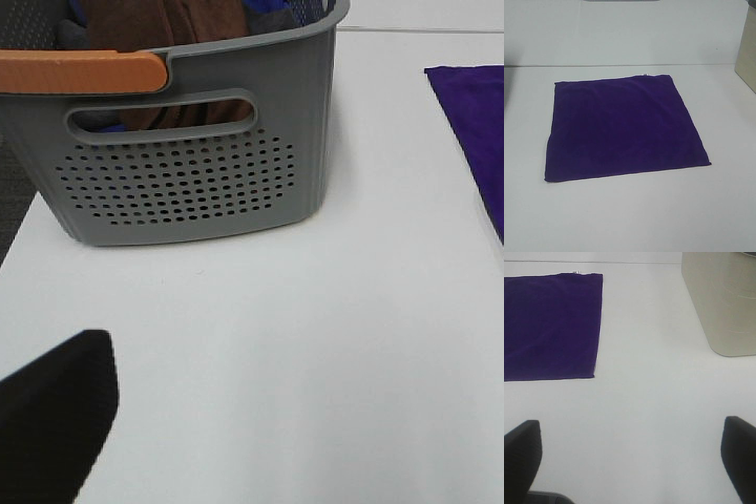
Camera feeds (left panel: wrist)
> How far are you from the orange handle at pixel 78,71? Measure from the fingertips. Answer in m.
0.252m
